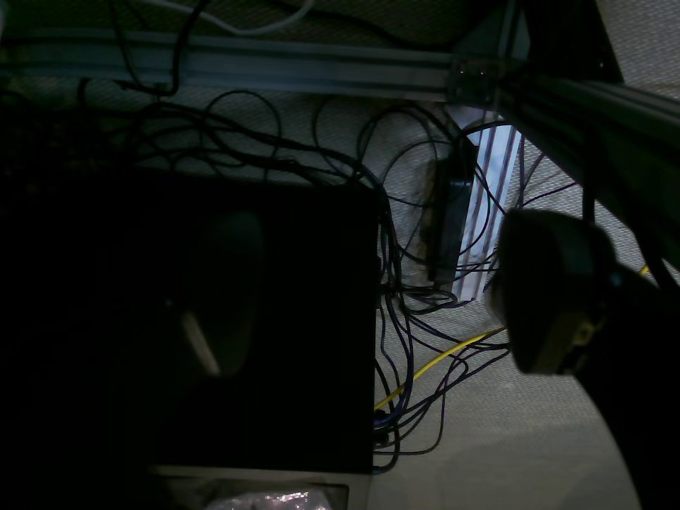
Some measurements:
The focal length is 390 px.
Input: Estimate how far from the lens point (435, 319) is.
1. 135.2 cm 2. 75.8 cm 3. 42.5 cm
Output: 2.
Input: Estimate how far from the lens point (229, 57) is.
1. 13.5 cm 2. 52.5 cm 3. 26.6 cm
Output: 2.
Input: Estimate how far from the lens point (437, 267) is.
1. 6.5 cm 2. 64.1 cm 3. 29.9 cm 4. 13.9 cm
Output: 2.
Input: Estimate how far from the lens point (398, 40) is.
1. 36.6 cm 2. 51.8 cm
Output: 2.
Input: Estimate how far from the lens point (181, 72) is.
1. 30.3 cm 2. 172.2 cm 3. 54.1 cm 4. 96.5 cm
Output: 3.
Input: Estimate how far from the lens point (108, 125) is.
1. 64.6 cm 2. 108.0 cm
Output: 1.
